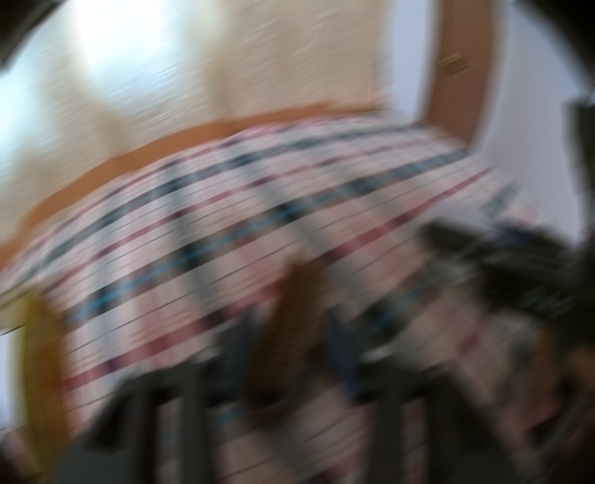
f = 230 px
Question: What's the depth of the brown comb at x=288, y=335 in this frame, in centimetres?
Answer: In camera coordinates, the brown comb at x=288, y=335 has a depth of 10.6 centimetres.

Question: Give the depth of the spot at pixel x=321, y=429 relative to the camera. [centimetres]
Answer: Relative to the camera, the spot at pixel x=321, y=429 sits at a depth of 8.7 centimetres.

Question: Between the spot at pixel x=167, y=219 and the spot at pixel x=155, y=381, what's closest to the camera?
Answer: Of the spot at pixel x=167, y=219 and the spot at pixel x=155, y=381, the shallower in depth is the spot at pixel x=155, y=381.

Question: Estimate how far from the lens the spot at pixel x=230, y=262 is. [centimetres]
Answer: Along the camera's viewing axis, the spot at pixel x=230, y=262 is 15.2 centimetres out.

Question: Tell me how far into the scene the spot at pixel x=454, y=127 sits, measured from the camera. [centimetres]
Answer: The distance between the lens and the spot at pixel x=454, y=127 is 57.6 centimetres.

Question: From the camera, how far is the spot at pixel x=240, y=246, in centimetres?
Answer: From the viewpoint of this photo, the spot at pixel x=240, y=246 is 16.1 centimetres away.

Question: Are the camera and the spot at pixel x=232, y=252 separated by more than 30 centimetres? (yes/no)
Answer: No.

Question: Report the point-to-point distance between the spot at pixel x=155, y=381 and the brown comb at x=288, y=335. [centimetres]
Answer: The spot at pixel x=155, y=381 and the brown comb at x=288, y=335 sit about 6.5 centimetres from each other.

